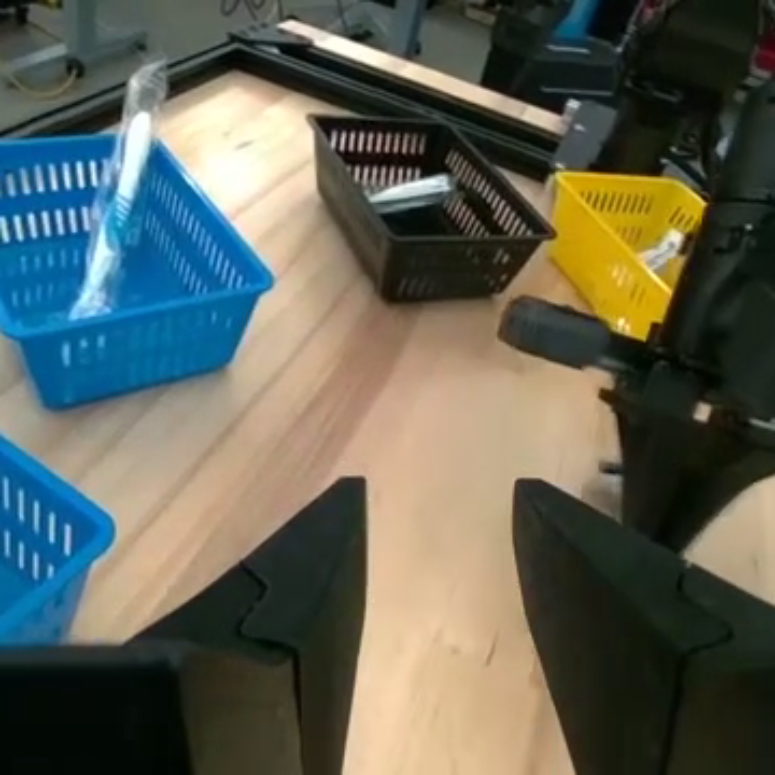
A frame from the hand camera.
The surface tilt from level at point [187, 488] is 0°.
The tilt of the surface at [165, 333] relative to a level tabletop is 79°.
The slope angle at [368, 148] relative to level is 72°.
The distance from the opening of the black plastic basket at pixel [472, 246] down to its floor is 4.8 centimetres.
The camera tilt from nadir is 49°.
